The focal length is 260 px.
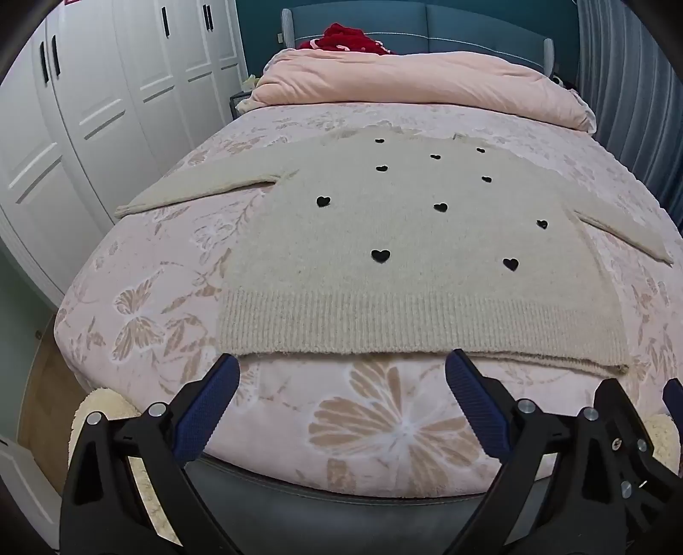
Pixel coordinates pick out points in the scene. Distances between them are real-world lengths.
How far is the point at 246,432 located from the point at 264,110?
1.030m

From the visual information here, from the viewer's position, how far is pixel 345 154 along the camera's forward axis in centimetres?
45.9

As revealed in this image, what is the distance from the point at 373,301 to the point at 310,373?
0.286ft

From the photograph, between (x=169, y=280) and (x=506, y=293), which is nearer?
(x=506, y=293)

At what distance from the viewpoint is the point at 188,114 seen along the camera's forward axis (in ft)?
3.825

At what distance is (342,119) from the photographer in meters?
0.660

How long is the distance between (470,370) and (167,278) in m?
0.344

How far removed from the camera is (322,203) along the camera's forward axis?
1.140 feet

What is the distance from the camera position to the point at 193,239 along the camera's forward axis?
0.338 meters

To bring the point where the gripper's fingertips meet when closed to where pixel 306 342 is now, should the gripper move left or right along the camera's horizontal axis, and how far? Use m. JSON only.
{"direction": "left", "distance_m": 0.030}

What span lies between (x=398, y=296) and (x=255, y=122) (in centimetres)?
77.7

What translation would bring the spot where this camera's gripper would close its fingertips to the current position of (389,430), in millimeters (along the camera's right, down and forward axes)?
(38, 83, 45)

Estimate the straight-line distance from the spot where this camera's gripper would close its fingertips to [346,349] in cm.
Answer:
8.8

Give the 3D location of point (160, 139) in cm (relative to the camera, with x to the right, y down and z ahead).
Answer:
(-96.0, -73.3, 100.7)

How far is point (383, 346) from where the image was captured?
21.1 centimetres

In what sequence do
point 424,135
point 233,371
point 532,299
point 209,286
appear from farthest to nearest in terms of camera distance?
1. point 424,135
2. point 209,286
3. point 532,299
4. point 233,371

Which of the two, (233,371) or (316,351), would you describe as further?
(316,351)

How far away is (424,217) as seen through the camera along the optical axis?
12.57 inches

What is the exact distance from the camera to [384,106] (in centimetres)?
76.3

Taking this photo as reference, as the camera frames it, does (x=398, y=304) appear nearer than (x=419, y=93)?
Yes

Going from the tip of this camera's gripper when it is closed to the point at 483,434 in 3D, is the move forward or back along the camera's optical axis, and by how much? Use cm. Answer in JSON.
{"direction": "back", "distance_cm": 6.5}

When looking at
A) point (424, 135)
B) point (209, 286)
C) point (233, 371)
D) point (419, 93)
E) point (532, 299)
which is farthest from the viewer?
point (419, 93)

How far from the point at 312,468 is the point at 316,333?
11.9 cm

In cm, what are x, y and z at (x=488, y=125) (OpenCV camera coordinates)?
(47.9, -49.4, 65.1)

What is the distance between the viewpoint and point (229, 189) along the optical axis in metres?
0.419

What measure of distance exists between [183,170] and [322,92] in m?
0.609

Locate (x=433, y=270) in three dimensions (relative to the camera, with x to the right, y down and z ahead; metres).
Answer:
(0.096, -0.008, 0.261)
